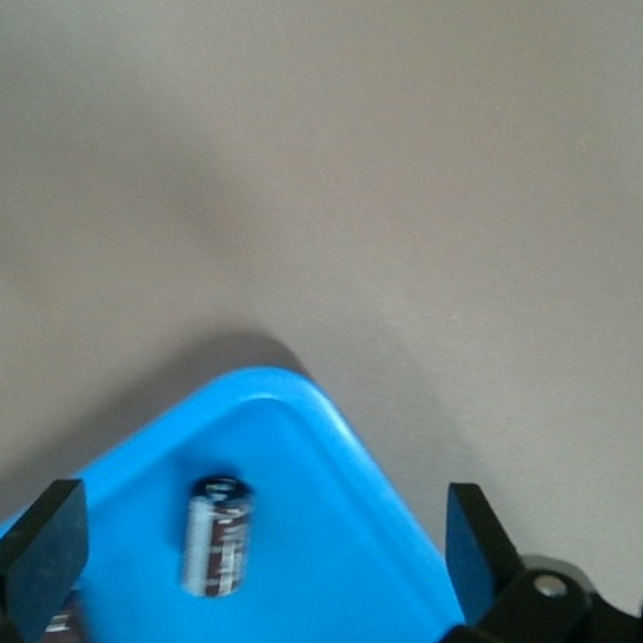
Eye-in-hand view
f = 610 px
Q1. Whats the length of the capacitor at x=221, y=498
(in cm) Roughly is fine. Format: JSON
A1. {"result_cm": 6}

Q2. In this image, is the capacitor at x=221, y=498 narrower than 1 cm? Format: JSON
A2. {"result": false}

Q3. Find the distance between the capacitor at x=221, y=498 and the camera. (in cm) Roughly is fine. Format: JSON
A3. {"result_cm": 29}

